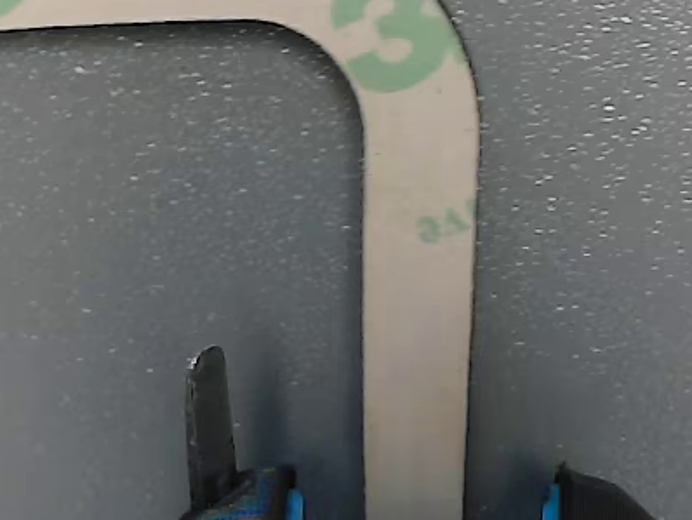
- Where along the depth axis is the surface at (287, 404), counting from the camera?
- 12.9 cm
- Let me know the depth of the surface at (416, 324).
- 12.1 cm
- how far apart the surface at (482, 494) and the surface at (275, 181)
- 4.2 cm
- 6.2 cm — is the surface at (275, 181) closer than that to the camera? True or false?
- false
